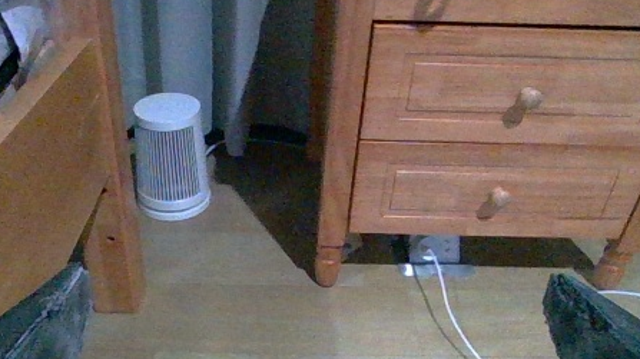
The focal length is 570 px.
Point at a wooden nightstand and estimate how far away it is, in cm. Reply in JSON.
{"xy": [519, 82], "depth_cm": 67.5}
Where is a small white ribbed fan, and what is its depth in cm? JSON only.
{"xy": [172, 182], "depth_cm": 94.0}
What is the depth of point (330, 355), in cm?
75.2
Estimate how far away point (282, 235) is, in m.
0.96
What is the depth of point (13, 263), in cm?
40.8
